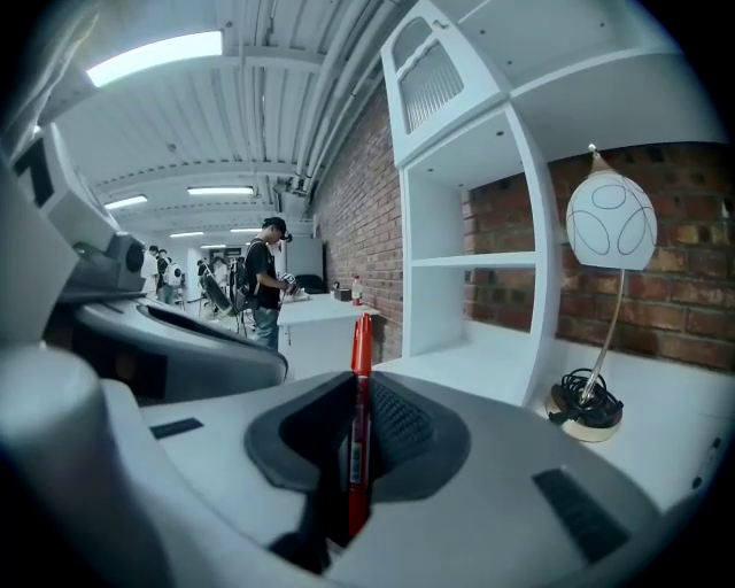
[request] How do the spot at <334, 356> and the spot at <320, 268> compare, which is closer to the camera?
[reply] spot at <334, 356>
[request] What's the depth to the spot at <306, 384> (inches)? A rough figure will do. Leave out the unit.
[reply] 3
[request] I'd like to know the distance between the spot at <320, 268> and the spot at <306, 384>. In inches, please. A rough figure will do. Leave out the unit.
[reply] 93
[request] How long would a straight line from the spot at <422, 141> to the spot at <262, 383> be (inches)? A rough figure will do. Leave out the unit.
[reply] 18
[request] Which one is deeper in the image, the spot at <494, 244> or the spot at <502, 167>?
[reply] spot at <494, 244>
